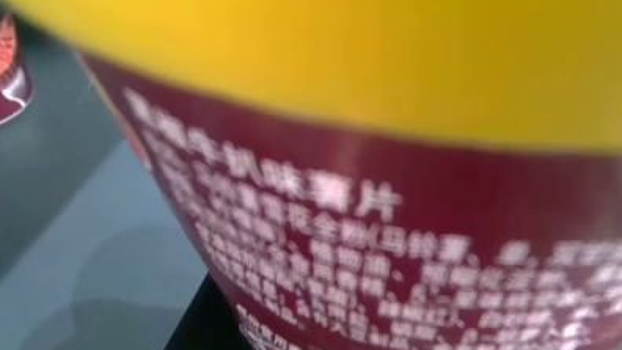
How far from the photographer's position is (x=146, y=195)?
32.1 cm

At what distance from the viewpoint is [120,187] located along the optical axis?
0.321 metres

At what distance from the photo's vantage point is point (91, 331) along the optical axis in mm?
261

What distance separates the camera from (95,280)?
0.279 m

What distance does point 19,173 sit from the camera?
31.5 cm

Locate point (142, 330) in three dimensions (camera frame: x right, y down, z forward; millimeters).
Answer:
(-86, 80, 265)

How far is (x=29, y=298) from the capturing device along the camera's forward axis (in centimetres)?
26.7

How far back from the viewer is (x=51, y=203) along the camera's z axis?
30.5cm

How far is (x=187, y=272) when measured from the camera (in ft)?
0.952

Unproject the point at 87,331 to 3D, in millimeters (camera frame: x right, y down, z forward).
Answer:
(-111, 79, 261)

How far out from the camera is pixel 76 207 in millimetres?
307
